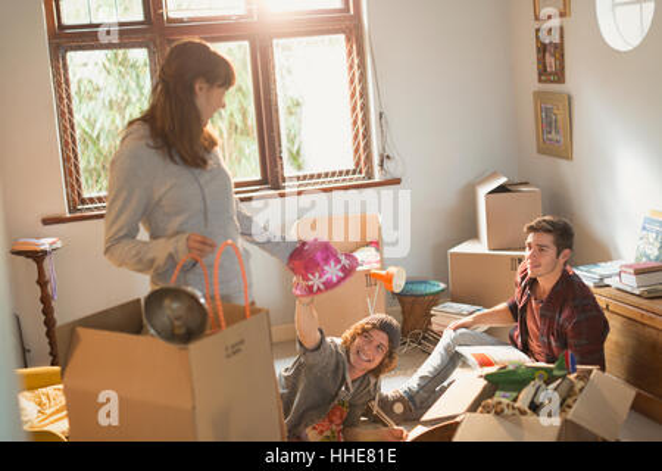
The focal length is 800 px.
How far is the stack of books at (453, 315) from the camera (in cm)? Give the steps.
Edges: (434, 331), (482, 306)
Actual size: about 27.9 cm
Size in the image = sqrt((482 - 434)^2 + (331 - 306)^2) = 54 px
Distance from the camera = focal length * actual size / size in the image = 800 * 27.9 / 54 = 413.3 cm
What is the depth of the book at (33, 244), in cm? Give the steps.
Edges: (12, 244), (62, 244)
Actual size: about 25.8 cm
Size in the image = 62 - 12 = 50 px
Distance from the camera = focal length * actual size / size in the image = 800 * 25.8 / 50 = 412.8 cm
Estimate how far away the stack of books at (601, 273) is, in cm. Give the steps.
Edges: (573, 270), (623, 263)
Actual size: about 23.3 cm
Size in the image = sqrt((623 - 573)^2 + (270 - 263)^2) = 50 px
Distance from the camera = focal length * actual size / size in the image = 800 * 23.3 / 50 = 372.8 cm
